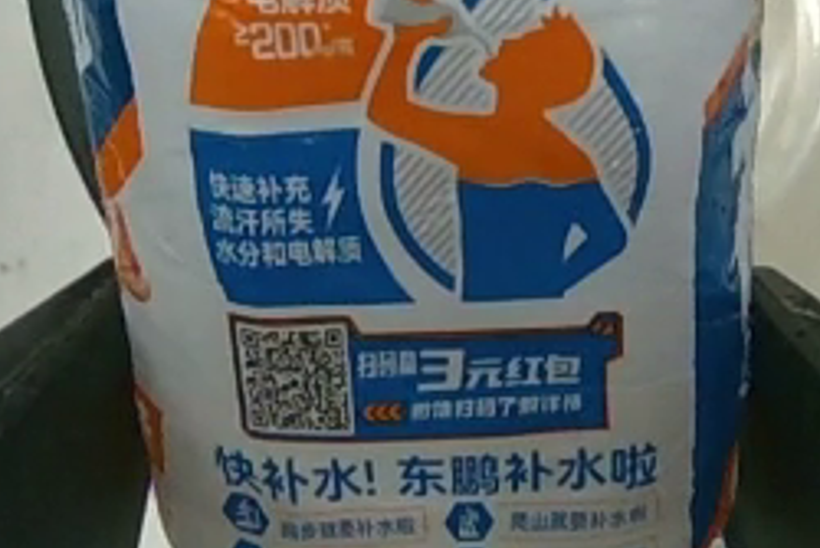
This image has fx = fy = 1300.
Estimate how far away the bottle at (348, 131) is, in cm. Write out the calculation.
True size ≈ 5.3 cm
Edge pixels: (93, 131), (752, 131)
Size in pixels = 752 − 93 = 659 px
Depth = focal length × true size ÷ size in pixels = 1300 × 5.3 ÷ 659 = 10.5 cm
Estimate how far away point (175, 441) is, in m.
0.115
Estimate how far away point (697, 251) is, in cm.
10.5
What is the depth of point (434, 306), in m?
0.104
